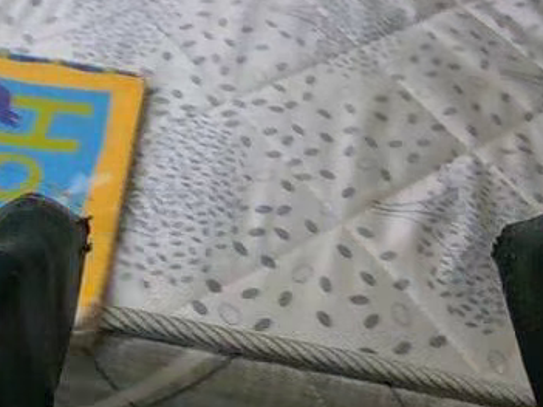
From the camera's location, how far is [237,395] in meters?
0.270

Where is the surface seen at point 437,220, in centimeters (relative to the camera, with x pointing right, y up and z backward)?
(8.3, -0.9, -32.4)

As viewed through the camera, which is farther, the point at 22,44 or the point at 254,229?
the point at 22,44

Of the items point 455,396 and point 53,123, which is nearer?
point 455,396

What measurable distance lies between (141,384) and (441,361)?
0.131m

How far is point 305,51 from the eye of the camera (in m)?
0.383

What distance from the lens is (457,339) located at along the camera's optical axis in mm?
287

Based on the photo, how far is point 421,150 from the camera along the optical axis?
13.82 inches

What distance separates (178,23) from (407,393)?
0.808ft

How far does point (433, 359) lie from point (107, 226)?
15.7 centimetres

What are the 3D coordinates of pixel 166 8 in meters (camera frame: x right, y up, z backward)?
(-0.065, 0.120, -0.387)

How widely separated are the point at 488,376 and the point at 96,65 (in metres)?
0.256

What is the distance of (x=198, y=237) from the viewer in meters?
0.295

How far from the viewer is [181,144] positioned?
1.072 feet

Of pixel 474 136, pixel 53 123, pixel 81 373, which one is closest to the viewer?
pixel 81 373

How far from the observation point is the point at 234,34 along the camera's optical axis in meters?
0.382

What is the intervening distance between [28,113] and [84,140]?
0.032m

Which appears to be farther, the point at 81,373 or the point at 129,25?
the point at 129,25

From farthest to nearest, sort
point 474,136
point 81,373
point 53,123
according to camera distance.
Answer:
point 474,136
point 53,123
point 81,373

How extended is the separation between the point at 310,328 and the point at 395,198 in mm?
89

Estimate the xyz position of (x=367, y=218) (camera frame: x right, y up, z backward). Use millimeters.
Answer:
(47, -8, -317)

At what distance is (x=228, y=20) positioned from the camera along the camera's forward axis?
0.389 m

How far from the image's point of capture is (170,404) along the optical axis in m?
0.273
